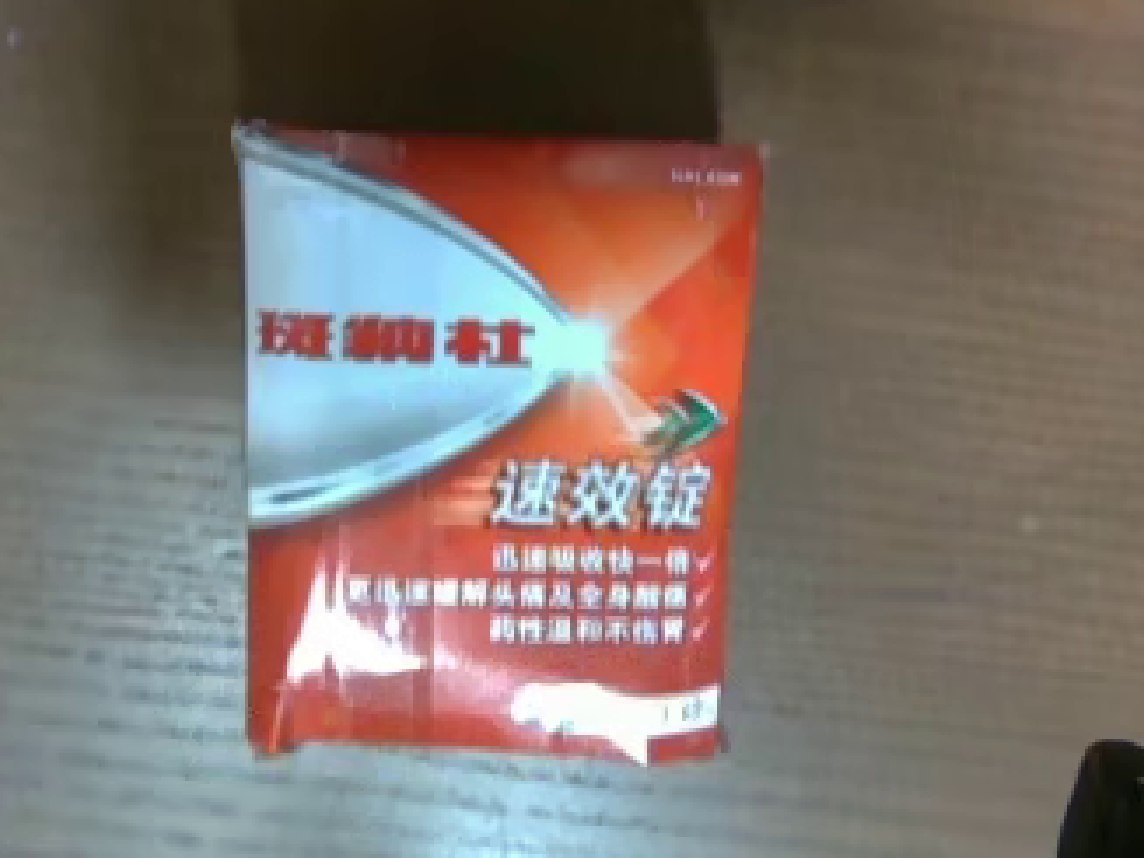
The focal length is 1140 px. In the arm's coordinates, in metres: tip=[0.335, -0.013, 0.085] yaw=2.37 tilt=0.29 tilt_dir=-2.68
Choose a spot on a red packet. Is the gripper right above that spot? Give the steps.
Red packet: pixel (498, 439)
Spot straight below the gripper: (448, 577)
Gap right in the image ≈ 0.007 m
Gap up in the image ≈ 0.019 m
Image right, in the arm's axes = (cos(yaw), sin(yaw)) = (cos(2.37), sin(2.37)) = (-0.717, 0.697)
Image up, in the arm's axes = (-sin(yaw), cos(yaw)) = (-0.697, -0.717)
Move = gap right × image right + gap up × image up = 0.007 × (-0.717, 0.697) + 0.019 × (-0.697, -0.717) = (-0.018, -0.009) m
Goal = tip + move = (0.335, -0.013) + (-0.018, -0.009) = (0.317, -0.022) m
Distance to move = √((-0.018)² + (-0.009)²) = 0.02012 m
Lined up (within 0.02 m)? 0.02012 ≥ 0.02, so no
